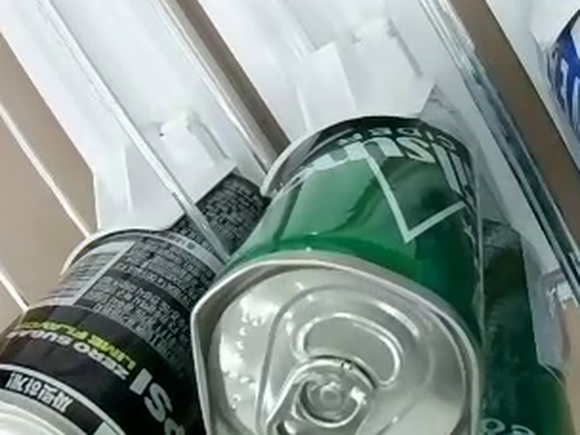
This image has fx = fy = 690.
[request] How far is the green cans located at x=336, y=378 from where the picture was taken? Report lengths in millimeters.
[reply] about 109 mm
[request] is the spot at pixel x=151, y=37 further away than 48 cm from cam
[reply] no
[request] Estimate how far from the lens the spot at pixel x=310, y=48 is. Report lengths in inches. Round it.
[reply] about 9 in
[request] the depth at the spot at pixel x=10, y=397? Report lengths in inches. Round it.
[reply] about 5 in
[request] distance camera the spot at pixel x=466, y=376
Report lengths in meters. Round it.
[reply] about 0.10 m
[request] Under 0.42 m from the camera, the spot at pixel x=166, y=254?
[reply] yes
